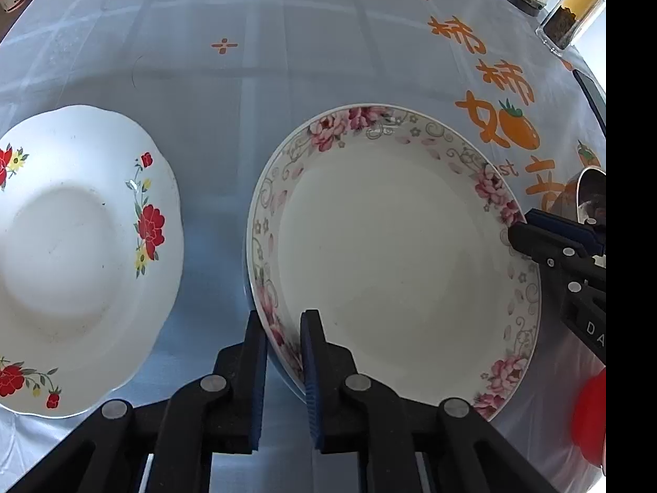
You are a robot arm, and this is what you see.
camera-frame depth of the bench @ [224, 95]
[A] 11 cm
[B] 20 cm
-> B
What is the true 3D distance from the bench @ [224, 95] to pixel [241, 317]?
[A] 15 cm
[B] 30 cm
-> A
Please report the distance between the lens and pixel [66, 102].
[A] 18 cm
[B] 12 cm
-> A
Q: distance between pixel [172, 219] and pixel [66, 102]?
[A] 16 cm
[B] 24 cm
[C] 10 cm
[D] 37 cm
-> A
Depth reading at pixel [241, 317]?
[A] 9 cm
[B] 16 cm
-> B
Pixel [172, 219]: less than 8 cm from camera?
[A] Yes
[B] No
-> B
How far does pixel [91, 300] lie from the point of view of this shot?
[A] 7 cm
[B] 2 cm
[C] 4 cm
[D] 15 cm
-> D
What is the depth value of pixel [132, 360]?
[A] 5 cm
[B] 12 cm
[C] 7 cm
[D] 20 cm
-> B
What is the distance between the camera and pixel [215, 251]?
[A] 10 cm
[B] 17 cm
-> B
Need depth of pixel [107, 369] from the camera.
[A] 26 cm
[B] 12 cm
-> B
